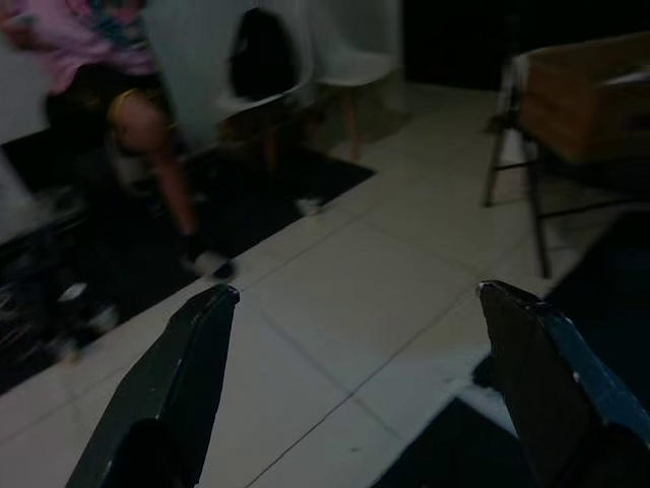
Quick one: how much further out is pixel <67, 52> than pixel <171, 405>? (in inches) Just the number.
41.1

When you look at this picture and think about how far things are from the camera, which would you say is nearer, pixel <27, 24> or pixel <158, 367>?
pixel <158, 367>

For this image, determine the depth of pixel <331, 358>. (in inches) Just the number.
42.5

Pixel <546, 124> closer than pixel <207, 278>? Write 1 for yes and 0 for no.
1

What is the true 3D distance from pixel <207, 278> to pixel <158, 367>? (in inches) Just the number.
54.8

Calculate the distance from pixel <171, 405> to pixel <546, 124>. (in inches) Just the number.
44.5

Measure pixel <27, 24> to pixel <331, 358>, straight line. (in inches) Just the number.
45.5

